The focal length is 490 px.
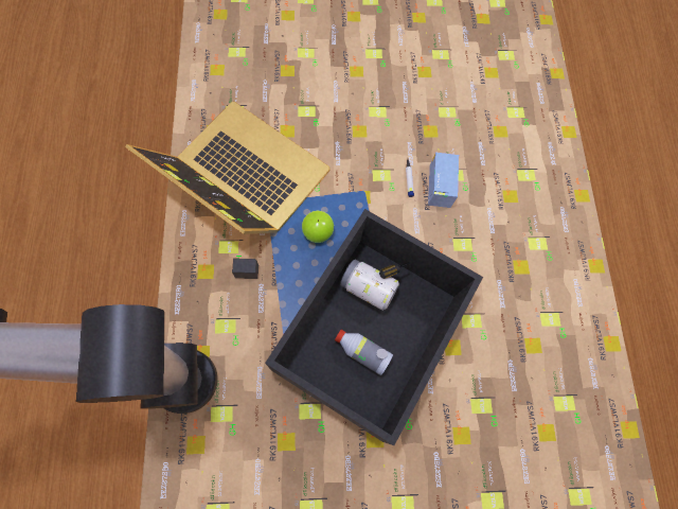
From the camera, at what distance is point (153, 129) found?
7.182 ft

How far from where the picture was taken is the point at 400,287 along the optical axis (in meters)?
1.22

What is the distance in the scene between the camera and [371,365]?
43.91 inches

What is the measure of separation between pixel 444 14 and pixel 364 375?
3.659 feet

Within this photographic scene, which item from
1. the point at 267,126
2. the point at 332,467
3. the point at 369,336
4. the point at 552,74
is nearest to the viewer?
the point at 332,467

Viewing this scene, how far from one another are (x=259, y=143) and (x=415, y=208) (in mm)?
454

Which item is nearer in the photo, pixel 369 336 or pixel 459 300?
pixel 459 300

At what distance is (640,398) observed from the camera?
1929 mm

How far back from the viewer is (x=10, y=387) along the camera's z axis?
181.9 centimetres

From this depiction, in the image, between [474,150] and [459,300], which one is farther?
[474,150]

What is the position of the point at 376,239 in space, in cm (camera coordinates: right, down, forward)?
(9.1, -3.7, 118.1)

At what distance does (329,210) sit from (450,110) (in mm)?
467

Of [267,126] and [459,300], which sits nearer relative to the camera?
[459,300]

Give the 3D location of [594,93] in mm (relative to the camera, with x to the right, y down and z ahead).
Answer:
(1240, -778, 2379)

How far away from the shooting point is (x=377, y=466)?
1094 millimetres

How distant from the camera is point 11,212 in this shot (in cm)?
203.3

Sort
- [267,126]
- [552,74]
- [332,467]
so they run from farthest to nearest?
[552,74] → [267,126] → [332,467]

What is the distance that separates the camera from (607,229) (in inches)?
84.76

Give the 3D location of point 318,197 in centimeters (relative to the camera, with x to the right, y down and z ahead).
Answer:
(-5.4, -14.9, 129.3)

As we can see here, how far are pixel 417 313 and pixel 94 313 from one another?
762 mm

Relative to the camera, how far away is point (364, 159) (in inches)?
52.61

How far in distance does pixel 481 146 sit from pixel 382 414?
2.519ft

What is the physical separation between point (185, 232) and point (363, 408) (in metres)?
0.61
